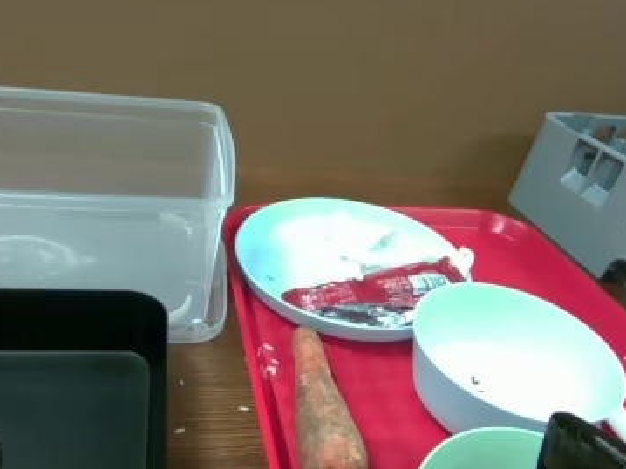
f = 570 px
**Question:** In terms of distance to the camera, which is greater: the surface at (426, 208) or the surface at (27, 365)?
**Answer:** It would be the surface at (426, 208).

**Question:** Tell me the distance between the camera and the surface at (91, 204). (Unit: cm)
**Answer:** It's 29.7 centimeters away.

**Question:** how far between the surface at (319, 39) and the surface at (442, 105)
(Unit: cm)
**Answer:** Best guess: 15.9 centimeters.

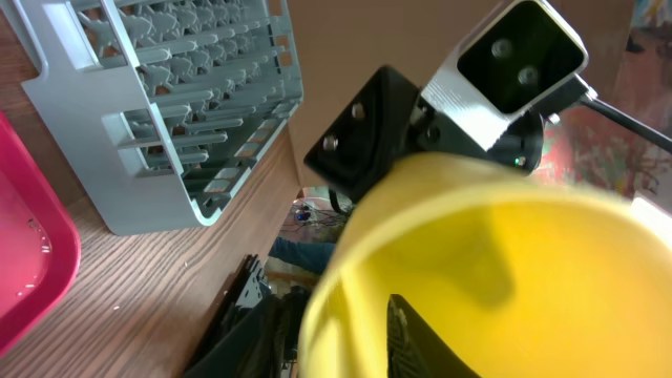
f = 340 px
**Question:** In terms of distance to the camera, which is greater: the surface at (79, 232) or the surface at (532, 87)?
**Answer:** It would be the surface at (79, 232).

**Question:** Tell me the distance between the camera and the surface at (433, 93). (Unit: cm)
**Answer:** It's 17.7 centimeters away.

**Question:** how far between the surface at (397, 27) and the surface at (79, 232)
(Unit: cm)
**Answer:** Best guess: 67.0 centimeters.

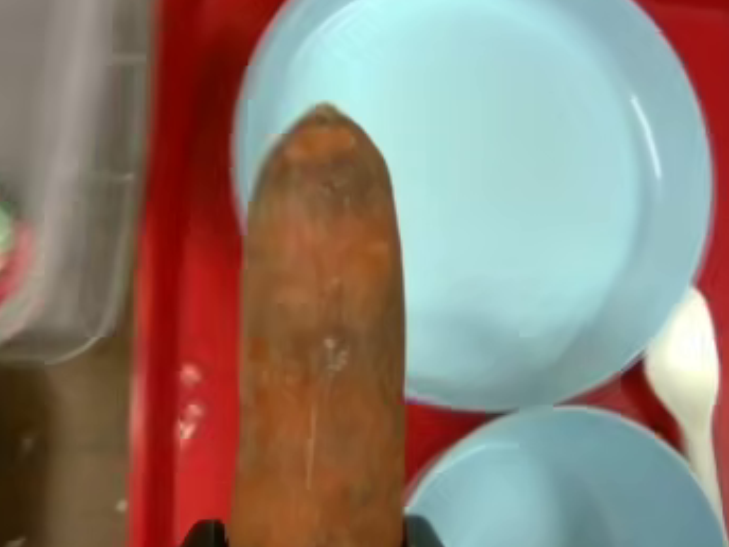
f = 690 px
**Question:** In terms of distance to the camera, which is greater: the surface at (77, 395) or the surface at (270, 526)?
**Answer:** It would be the surface at (77, 395).

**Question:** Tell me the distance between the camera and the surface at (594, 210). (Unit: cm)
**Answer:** It's 28.8 centimeters away.

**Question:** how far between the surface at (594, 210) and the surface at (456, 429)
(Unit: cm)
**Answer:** Best guess: 10.5 centimeters.

